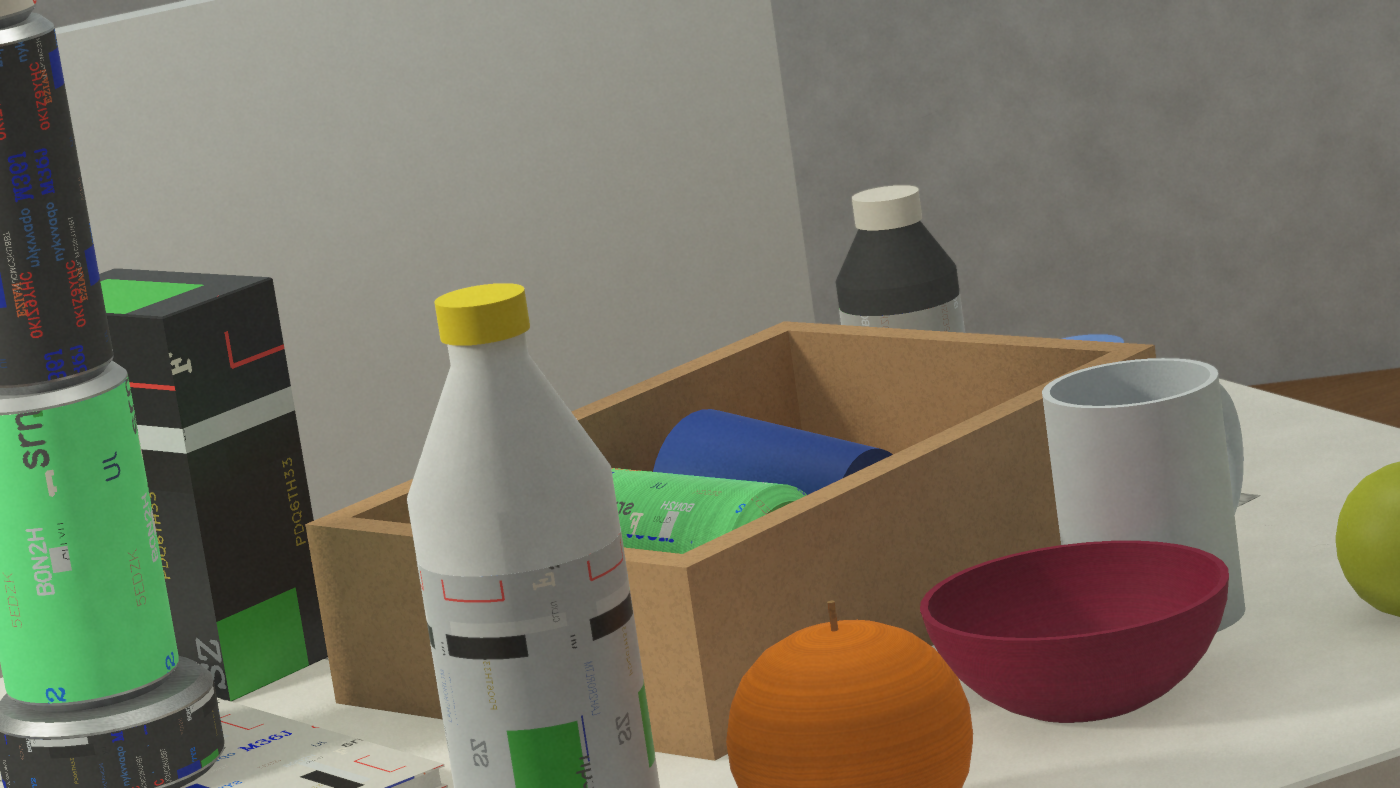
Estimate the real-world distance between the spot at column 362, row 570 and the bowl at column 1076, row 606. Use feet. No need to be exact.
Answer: 1 foot
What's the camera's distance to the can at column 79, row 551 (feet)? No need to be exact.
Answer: 5 feet
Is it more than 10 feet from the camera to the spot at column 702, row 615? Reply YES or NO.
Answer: NO
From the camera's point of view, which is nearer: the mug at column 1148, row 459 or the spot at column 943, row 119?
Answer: the mug at column 1148, row 459
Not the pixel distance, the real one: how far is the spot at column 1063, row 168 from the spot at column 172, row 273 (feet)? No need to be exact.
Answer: 8 feet
